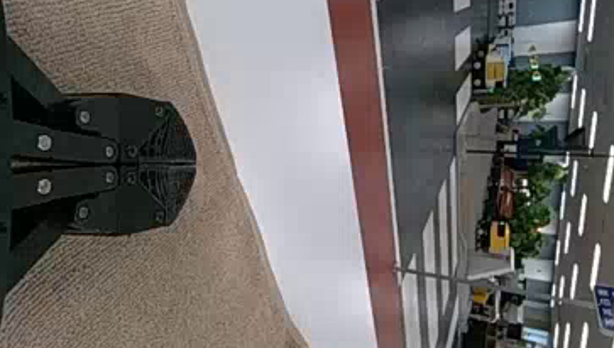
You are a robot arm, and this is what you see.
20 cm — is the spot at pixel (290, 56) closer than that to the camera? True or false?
false
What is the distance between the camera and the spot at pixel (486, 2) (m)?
approximately 9.081 m
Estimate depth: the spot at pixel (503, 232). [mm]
approximately 8348 mm
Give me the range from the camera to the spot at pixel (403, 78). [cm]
approximately 348.9 cm
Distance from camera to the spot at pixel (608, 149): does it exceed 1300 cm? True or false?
false
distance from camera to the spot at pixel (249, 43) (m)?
approximately 0.284 m
